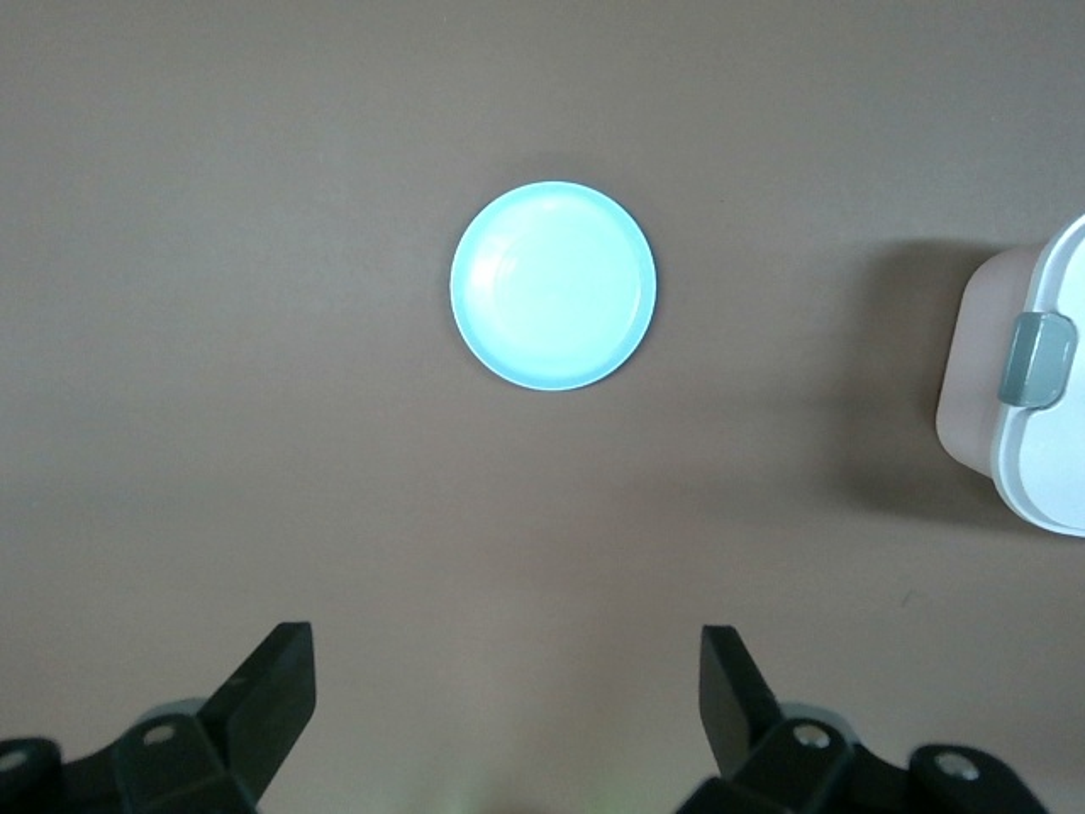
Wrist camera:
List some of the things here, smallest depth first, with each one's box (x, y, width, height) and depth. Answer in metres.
white plastic food container: [936, 217, 149, 319]; 0.459 m
light blue round lid: [451, 181, 205, 209]; 0.601 m

